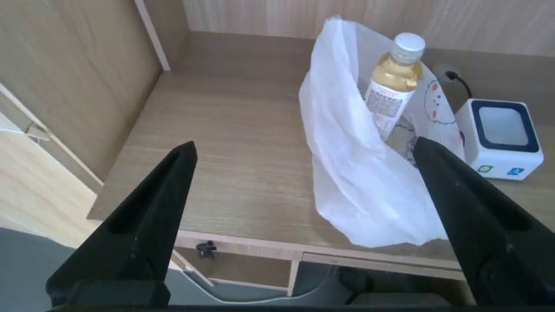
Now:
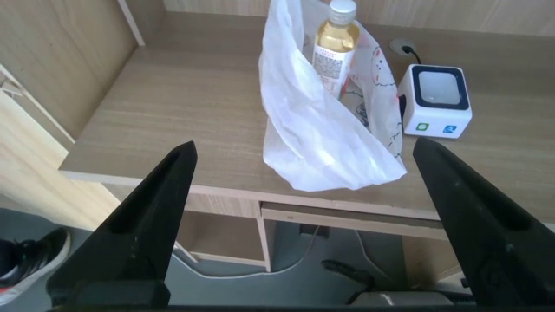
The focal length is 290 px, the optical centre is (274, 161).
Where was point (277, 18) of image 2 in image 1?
[333, 56]
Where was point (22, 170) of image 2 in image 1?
[39, 203]
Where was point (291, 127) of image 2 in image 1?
[352, 178]
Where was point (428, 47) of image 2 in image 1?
[474, 72]
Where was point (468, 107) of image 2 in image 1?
[539, 150]
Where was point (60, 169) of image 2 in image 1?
[89, 217]
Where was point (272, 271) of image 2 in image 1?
[293, 296]
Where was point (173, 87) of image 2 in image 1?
[206, 119]
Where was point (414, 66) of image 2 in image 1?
[472, 100]
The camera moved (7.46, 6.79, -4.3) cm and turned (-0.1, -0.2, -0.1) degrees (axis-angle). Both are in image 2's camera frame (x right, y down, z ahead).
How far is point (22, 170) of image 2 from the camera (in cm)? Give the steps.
Same point in image 1: (39, 203)
Lens distortion: small
With the camera's turn undone = (39, 203) rotated by (0.1, 0.2, 0.1) degrees = (41, 202)
Parallax in y = 202 - 170 = 32 px
Pixels from centre = 202 - 161 = 41 px
Depth = (focal length · move down - pixels from centre · move ahead) / parallax = (290 · 6.79 - 41 · (-4.3)) / 32 = (1969.1 - (-176.3)) / 32 = 2145.4 / 32 = 67.0 cm
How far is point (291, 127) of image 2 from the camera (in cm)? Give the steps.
Same point in image 1: (352, 178)
Lens distortion: small
With the camera's turn undone = (352, 178) rotated by (0.1, 0.2, 0.1) degrees = (353, 178)
Parallax in x = 353 - 291 = 62 px
Pixels from centre = 353 - 274 = 79 px
Depth = (focal length · move right - pixels from centre · move ahead) / parallax = (290 · 7.46 - 79 · (-4.3)) / 62 = (2163.4 - (-339.7)) / 62 = 2503.1 / 62 = 40.4 cm
